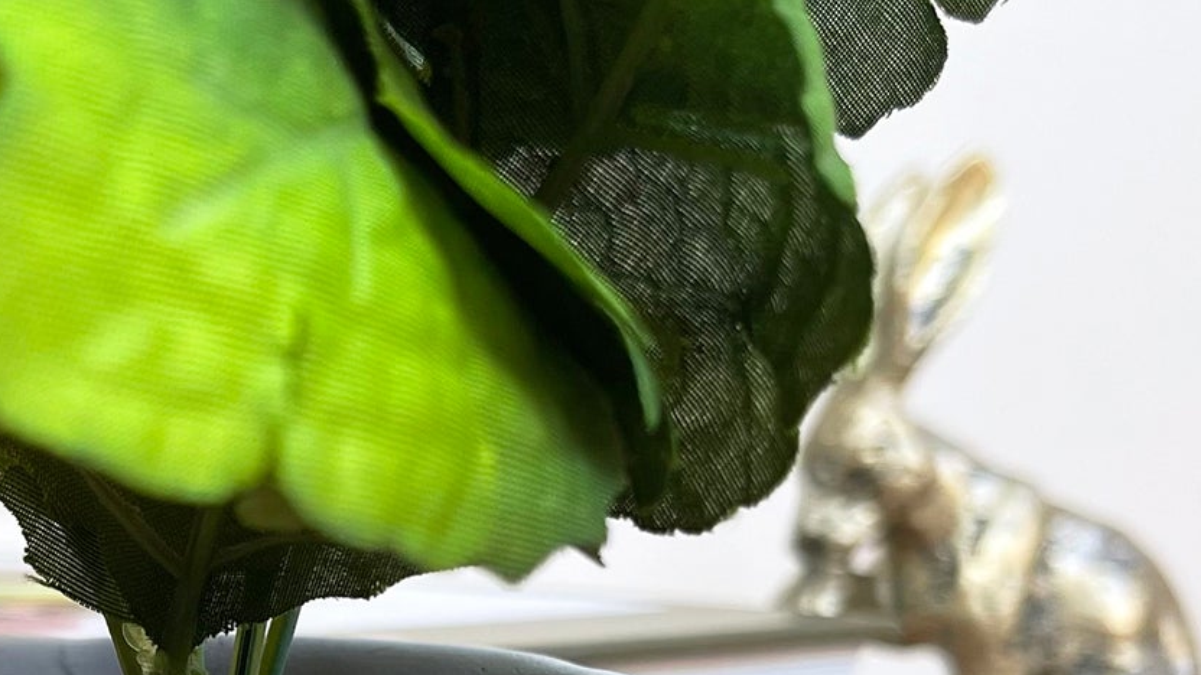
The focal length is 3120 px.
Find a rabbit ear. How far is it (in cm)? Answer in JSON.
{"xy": [940, 264], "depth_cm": 62.5}
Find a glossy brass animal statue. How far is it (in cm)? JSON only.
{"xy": [995, 612], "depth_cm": 62.7}
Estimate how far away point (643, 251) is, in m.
0.277
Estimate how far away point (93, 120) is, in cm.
21.3
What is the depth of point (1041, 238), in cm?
83.4
